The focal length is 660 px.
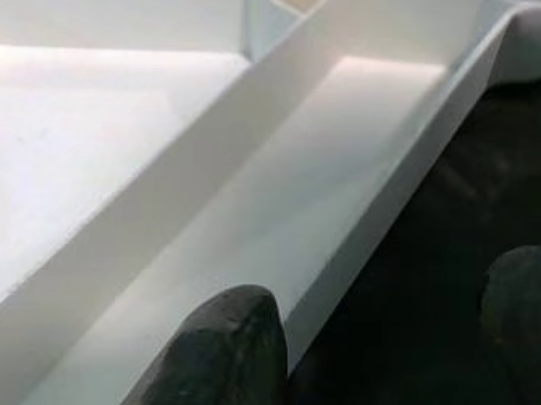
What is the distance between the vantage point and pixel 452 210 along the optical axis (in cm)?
17.9

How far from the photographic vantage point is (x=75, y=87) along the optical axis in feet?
0.653

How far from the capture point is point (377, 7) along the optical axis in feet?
0.678

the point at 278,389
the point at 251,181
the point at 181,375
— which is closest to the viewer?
the point at 181,375

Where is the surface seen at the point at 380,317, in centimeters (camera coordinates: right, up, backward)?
(2.5, -2.7, -15.0)

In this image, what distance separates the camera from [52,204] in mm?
164

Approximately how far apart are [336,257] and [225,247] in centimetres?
2.9

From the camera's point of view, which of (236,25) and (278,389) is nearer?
(278,389)

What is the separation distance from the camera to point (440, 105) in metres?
0.174

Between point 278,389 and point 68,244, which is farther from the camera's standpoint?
point 68,244

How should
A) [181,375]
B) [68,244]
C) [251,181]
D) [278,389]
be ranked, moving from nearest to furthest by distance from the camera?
1. [181,375]
2. [278,389]
3. [68,244]
4. [251,181]

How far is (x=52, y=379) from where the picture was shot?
131 mm

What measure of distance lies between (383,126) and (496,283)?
99 mm

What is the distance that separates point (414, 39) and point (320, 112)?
0.044 m

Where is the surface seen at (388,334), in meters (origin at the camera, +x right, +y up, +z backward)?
(0.027, -0.030, -0.146)

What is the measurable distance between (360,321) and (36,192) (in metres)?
0.086

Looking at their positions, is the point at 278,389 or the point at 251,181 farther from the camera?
the point at 251,181

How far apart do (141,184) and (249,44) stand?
0.082m

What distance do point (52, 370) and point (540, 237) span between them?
0.415 feet

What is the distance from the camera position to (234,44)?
212mm

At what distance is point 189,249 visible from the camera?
0.156 meters

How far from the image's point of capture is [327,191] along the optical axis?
16.8 centimetres

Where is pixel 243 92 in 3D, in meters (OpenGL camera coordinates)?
(-0.007, 0.028, -0.170)
